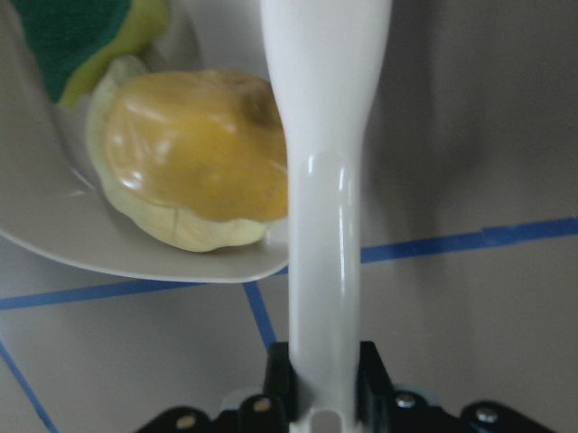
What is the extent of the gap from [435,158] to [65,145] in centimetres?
20.8

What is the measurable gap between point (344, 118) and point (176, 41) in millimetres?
127

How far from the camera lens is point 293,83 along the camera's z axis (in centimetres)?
12.1

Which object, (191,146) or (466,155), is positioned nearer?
(191,146)

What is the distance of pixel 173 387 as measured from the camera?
31.5 centimetres

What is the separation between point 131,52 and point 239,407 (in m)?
0.18

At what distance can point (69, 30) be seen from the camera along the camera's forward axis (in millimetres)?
206

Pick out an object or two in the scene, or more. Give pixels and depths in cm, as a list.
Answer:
- pale rind slice [181,239]: 21.9 cm

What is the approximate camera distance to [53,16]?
205 mm

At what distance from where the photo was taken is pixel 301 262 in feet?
0.41

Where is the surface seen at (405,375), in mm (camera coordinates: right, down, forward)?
(70, 103, 265)

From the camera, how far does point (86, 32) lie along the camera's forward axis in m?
0.20

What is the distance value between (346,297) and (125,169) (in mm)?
107

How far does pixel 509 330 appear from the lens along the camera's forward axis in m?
0.23

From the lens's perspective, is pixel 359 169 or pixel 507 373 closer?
pixel 359 169

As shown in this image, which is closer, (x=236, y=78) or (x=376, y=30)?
(x=376, y=30)

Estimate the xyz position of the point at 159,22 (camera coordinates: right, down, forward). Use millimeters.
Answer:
(-65, -93, 202)

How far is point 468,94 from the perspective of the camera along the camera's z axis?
0.626 ft
